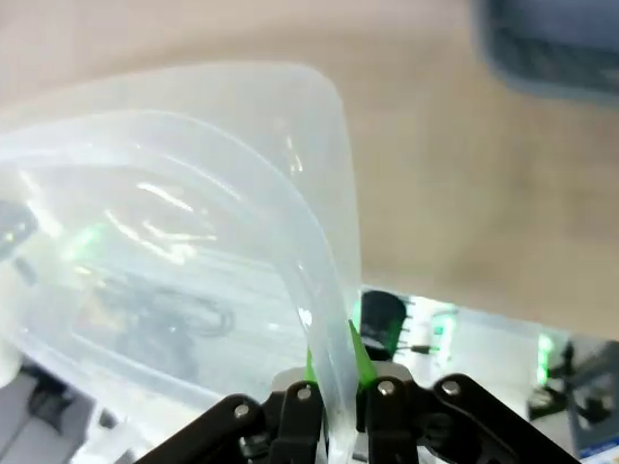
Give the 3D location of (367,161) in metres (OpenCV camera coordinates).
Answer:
(0.048, -0.059, 0.333)

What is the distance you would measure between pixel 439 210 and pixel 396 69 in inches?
4.87

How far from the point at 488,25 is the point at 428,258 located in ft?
0.689

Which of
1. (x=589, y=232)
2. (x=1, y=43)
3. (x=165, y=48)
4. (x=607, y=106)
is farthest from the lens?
(x=1, y=43)

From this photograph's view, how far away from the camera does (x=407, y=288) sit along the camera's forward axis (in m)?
0.390

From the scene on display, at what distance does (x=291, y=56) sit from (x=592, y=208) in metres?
0.274

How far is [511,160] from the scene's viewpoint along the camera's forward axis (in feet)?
0.941

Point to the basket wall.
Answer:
(192,198)

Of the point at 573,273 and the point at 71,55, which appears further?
the point at 71,55

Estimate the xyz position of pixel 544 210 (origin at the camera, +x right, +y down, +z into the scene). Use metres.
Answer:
(0.192, -0.019, 0.296)

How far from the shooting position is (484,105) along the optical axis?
272 mm

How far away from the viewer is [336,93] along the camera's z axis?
12.20 inches

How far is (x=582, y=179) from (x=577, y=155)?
0.021 meters

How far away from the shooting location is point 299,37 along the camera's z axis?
294 mm

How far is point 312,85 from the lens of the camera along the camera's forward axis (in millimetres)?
313

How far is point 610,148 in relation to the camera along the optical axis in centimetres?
24.8

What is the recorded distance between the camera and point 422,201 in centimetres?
33.5

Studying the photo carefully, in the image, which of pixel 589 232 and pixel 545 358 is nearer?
pixel 589 232
